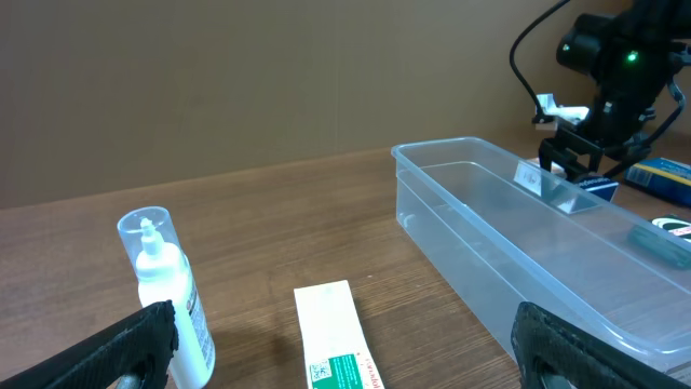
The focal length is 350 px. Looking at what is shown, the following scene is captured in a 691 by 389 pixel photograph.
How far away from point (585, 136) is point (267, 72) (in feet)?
1.47

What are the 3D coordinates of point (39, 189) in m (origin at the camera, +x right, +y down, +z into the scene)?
(-0.444, -0.008, 0.501)

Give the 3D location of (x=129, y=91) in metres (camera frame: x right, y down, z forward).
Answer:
(-0.306, -0.146, 0.488)

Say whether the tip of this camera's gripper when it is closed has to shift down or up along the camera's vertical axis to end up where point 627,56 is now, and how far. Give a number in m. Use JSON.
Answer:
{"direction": "up", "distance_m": 0.171}

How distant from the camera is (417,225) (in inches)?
16.31

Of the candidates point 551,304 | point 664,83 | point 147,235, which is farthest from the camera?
point 664,83

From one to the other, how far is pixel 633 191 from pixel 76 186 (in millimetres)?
849

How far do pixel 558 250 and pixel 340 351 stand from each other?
0.26m

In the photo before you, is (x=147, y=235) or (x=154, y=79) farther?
(x=154, y=79)

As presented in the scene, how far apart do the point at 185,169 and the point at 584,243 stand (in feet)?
1.81

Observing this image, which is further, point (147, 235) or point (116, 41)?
point (116, 41)

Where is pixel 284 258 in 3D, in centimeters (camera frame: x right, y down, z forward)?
(-7.1, 7.2, 39.9)

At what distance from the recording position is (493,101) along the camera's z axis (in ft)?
2.50

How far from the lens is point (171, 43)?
48.0 cm

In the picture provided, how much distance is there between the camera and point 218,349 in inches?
11.55

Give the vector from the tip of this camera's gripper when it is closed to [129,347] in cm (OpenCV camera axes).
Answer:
(-4.6, -0.1, -2.0)

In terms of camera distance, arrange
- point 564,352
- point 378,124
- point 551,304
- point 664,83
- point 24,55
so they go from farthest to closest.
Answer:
point 378,124, point 24,55, point 664,83, point 551,304, point 564,352

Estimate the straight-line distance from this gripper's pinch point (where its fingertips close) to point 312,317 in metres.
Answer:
0.21

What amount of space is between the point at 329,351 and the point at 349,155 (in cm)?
45.8

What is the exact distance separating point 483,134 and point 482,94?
8.7 centimetres

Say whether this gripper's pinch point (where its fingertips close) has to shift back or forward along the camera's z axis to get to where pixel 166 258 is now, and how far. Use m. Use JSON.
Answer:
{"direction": "forward", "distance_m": 0.122}

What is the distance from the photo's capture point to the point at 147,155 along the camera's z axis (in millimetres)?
537

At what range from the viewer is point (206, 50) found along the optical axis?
1.646 ft

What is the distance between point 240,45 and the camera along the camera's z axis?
0.52 m

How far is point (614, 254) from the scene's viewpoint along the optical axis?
308 millimetres

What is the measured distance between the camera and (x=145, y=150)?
533 mm

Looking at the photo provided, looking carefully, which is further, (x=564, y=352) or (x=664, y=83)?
(x=664, y=83)
